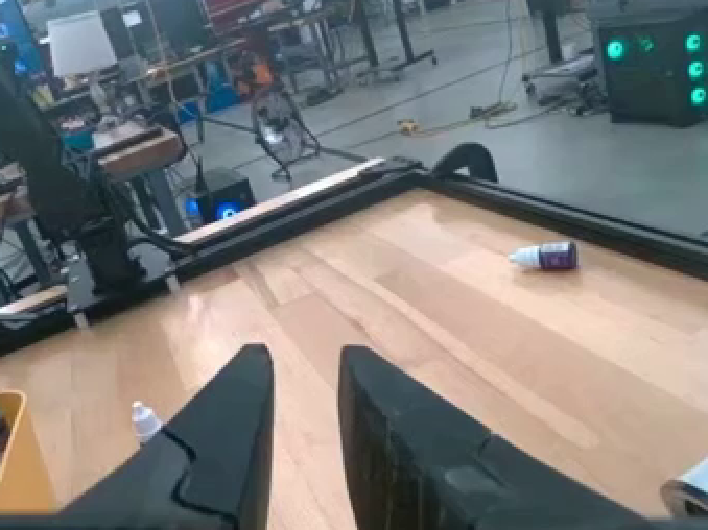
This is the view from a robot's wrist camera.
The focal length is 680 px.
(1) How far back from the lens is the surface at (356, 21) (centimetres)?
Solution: Approximately 460.8 centimetres
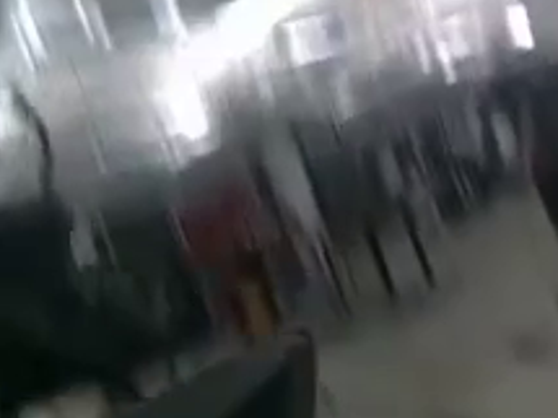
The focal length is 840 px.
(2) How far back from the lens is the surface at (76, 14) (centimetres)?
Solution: Approximately 476.4 centimetres
